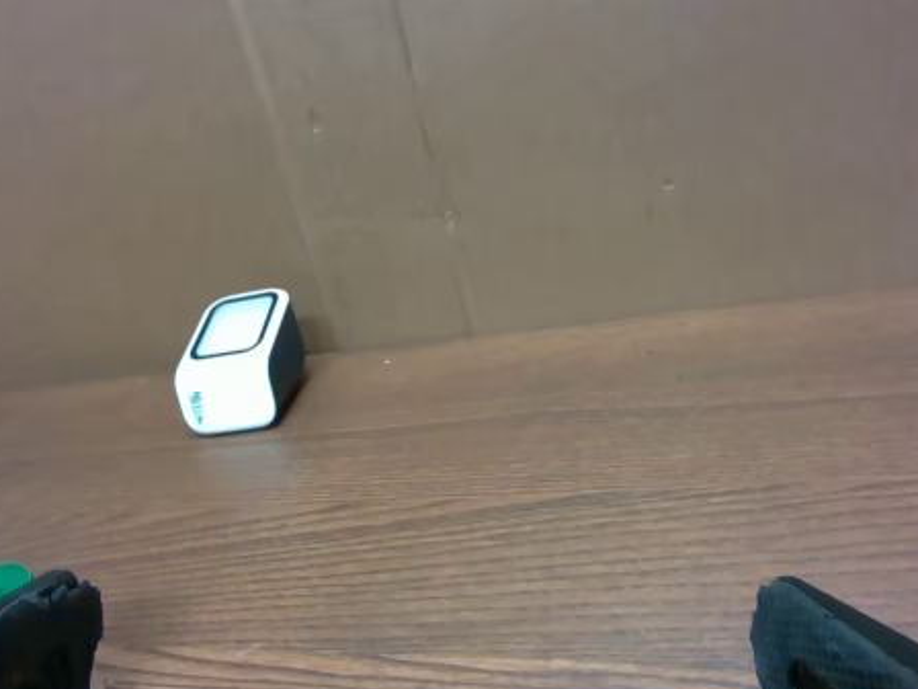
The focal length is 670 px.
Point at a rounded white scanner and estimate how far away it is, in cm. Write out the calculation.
Pixel: (242, 363)
Opposite edges: (174, 375), (303, 351)
Size in pixels = √((303 − 174)² + (375 − 351)²) = 131 px
Physical size ≈ 11.8 cm
Distance from the camera = focal length × physical size ÷ size in pixels = 670 × 11.8 ÷ 131 = 60.4 cm
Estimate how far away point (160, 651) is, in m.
0.365
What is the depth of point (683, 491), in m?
0.386
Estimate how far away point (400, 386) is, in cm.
59.4
